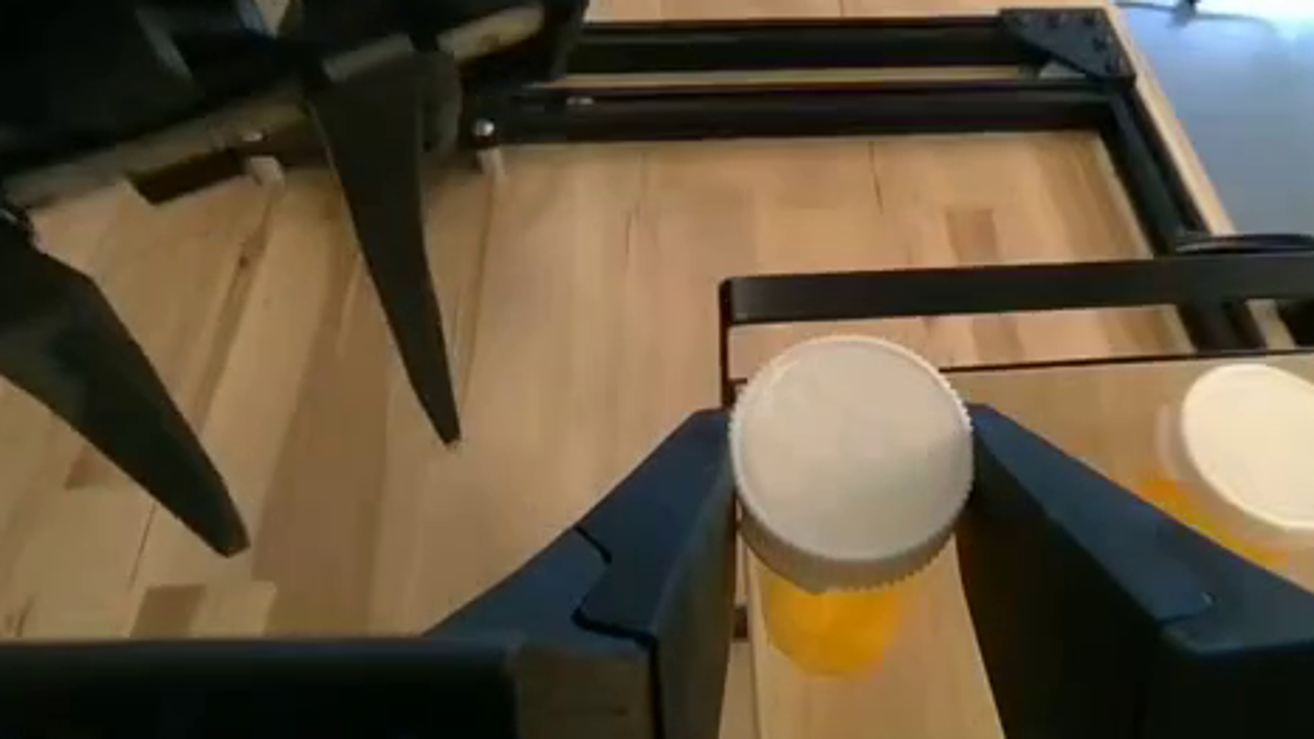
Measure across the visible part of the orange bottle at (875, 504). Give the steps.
Real span ~ 2.2 cm
Edges: (743, 504), (962, 504)
Apparent span = 962 - 743 = 219 px
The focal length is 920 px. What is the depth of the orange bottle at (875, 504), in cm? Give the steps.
Depth = focal length * real span / apparent span = 920 * 2.2 / 219 = 9.2 cm
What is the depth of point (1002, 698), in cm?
8.7
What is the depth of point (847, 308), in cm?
17.5
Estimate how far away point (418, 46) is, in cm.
19.7
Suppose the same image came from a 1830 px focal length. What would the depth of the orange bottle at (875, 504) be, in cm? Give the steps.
Depth = focal length * real span / apparent span = 1830 * 2.2 / 219 = 18.4 cm
